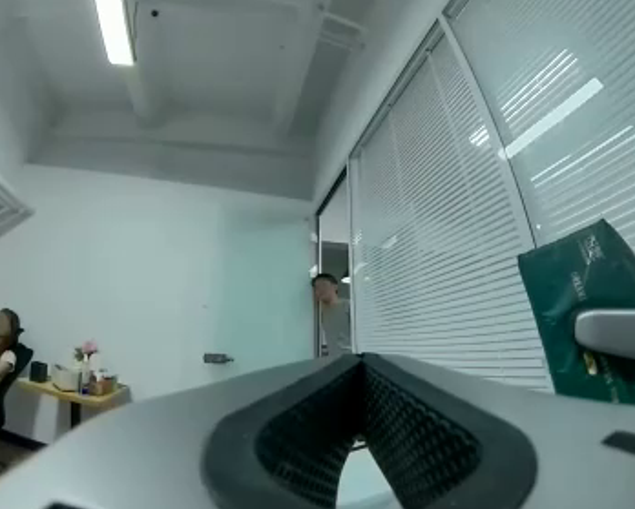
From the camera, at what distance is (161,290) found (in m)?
2.171

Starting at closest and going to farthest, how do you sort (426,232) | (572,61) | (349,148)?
(572,61), (426,232), (349,148)

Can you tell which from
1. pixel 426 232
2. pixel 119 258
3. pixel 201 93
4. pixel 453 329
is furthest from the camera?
pixel 201 93

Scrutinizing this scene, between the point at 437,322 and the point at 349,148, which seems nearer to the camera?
the point at 437,322

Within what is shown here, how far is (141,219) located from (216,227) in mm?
683

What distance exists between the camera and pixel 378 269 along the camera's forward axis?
132.8 centimetres

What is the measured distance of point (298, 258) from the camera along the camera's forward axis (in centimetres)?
249.8

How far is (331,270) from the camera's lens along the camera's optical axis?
109.94 inches

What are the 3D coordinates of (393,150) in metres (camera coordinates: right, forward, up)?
(0.373, 1.275, 0.523)

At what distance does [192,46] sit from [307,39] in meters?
1.031

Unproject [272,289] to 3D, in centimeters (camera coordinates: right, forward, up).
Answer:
(-38.3, 237.0, -29.8)

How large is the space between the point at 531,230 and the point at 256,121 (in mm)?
3099

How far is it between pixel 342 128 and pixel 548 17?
1.710m

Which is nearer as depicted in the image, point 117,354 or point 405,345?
point 405,345

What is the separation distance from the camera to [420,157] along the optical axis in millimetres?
1027

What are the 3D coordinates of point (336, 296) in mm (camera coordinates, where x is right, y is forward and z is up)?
(155, 2276, -350)

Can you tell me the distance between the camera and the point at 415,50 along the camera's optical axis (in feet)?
3.326

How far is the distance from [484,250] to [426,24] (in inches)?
42.25

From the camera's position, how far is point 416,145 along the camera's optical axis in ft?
3.474

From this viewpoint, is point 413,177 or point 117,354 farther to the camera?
point 117,354

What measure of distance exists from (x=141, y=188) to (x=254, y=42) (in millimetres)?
1665

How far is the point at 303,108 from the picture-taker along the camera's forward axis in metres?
2.744

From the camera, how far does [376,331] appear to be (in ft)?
4.198
